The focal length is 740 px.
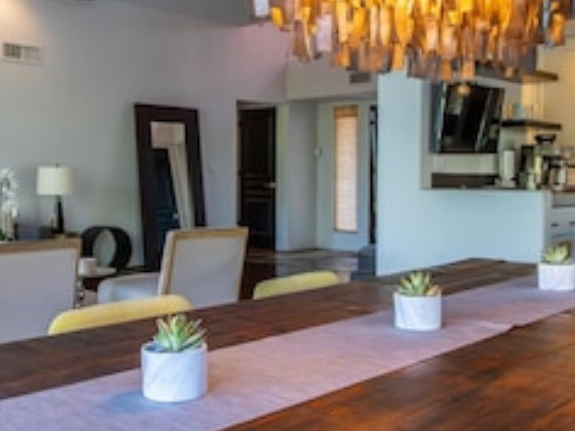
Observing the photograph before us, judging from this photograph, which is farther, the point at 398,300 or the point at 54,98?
the point at 54,98

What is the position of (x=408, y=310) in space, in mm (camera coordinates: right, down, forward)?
(295, 235, 1848)

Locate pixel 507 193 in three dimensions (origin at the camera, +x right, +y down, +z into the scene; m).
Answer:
(1.46, -0.14, 5.03)

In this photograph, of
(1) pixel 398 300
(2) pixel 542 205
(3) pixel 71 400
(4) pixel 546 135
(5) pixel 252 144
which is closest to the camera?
(3) pixel 71 400

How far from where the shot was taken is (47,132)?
7.16 metres

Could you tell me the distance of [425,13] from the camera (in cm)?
209

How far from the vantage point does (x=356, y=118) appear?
978 centimetres

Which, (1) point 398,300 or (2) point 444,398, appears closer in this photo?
(2) point 444,398

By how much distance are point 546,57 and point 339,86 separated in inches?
113

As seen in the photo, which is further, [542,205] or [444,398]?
[542,205]

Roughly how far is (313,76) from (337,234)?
2.15 meters

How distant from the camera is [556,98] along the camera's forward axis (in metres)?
6.47

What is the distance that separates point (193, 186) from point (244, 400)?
23.3 feet

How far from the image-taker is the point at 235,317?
1978mm

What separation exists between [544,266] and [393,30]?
0.97 meters

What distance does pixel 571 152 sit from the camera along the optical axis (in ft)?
20.7

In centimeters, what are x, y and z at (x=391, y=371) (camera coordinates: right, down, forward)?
(20, 31, 148)

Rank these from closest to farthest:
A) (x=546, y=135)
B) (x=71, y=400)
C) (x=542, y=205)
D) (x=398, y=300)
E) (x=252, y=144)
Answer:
(x=71, y=400)
(x=398, y=300)
(x=542, y=205)
(x=546, y=135)
(x=252, y=144)

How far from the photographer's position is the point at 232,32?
893cm

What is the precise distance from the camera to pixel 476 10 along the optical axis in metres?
2.18

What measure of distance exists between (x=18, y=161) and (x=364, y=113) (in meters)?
4.55

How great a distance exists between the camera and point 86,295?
520 centimetres

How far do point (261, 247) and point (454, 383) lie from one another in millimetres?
8579
